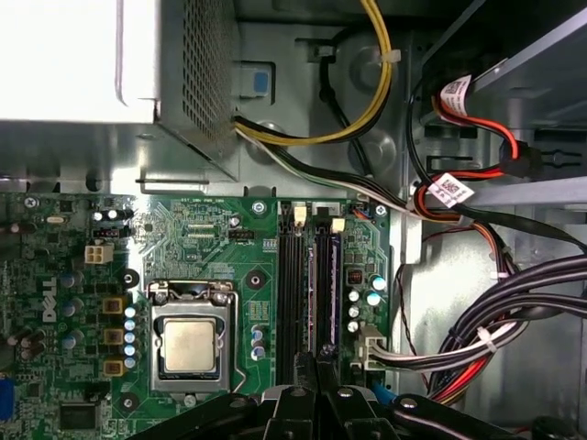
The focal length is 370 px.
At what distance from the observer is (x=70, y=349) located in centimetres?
21.4

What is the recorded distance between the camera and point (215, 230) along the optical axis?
0.22 metres

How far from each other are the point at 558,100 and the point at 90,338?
0.28m

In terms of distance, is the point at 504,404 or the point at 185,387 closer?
the point at 185,387

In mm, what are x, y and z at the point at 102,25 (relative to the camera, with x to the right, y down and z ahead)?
(-38, -40, 72)

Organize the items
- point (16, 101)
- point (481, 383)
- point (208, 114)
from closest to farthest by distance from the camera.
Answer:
point (16, 101), point (208, 114), point (481, 383)

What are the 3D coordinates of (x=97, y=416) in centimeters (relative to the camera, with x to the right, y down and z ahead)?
(-11.7, 11.5, 21.5)

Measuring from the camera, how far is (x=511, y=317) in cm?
16.7

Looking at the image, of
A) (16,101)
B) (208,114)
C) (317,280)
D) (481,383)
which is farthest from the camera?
(481,383)

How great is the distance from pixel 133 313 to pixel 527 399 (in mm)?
266

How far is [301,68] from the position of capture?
225 mm

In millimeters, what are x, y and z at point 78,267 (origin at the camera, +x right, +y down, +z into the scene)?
(-125, 25, 211)

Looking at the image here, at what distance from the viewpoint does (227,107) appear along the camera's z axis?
170 mm

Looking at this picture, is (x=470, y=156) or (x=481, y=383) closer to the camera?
(x=470, y=156)

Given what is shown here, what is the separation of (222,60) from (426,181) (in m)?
0.10

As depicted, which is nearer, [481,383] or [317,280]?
[317,280]

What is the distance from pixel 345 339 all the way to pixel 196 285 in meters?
0.09

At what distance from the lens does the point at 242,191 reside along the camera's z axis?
0.22 m

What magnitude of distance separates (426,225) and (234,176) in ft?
0.41

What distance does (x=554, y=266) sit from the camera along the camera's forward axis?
0.16 m

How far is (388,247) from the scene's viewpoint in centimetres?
22.1

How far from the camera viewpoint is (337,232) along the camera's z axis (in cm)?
20.0

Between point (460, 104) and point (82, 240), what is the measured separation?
214 millimetres
